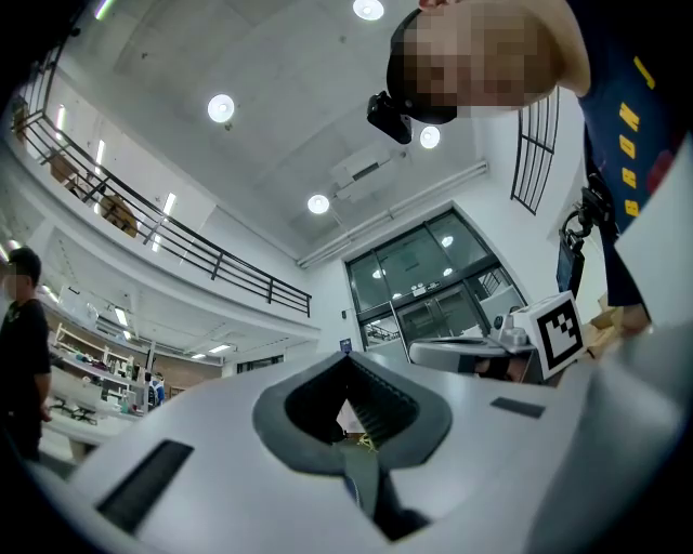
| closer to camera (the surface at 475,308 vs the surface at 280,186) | The surface at 475,308. |
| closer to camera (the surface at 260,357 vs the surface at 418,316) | The surface at 418,316. |
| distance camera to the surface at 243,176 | 3.2 m. |
